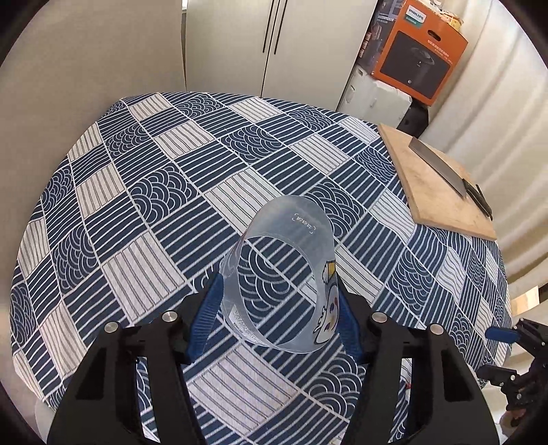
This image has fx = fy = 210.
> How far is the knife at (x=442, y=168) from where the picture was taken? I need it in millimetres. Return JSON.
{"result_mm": 352}
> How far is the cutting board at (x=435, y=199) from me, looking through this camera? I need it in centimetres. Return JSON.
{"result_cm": 29.4}
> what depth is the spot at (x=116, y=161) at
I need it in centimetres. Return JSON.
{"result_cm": 24.0}
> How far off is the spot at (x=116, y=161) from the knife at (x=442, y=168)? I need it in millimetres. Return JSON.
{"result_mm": 626}
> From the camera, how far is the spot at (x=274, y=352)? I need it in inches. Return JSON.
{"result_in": 6.5}
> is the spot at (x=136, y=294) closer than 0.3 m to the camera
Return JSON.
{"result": true}
